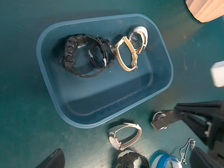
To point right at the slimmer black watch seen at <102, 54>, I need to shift 5.7cm to the left and 0.1cm up.
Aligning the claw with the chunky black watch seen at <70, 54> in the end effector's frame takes 9.5cm to the left and 2.3cm up.
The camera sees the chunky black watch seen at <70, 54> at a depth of 20.7cm.
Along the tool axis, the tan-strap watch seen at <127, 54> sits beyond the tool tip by 23.4cm.
